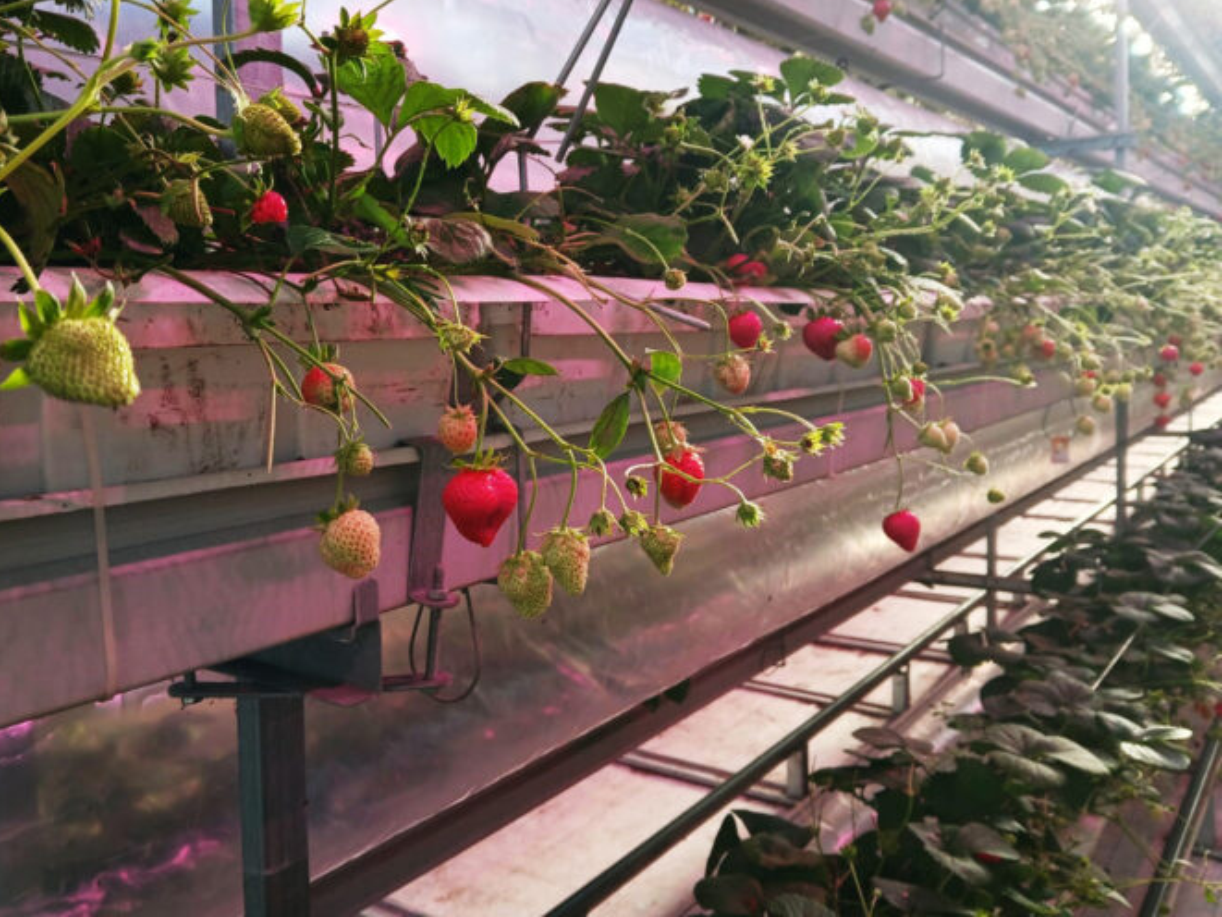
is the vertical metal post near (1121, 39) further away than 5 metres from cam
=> Nope
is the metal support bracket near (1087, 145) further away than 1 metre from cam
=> Yep
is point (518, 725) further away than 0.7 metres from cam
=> Yep
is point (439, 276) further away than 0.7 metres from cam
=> Yep
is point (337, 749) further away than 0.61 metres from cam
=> Yep
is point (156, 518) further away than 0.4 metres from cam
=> Yep
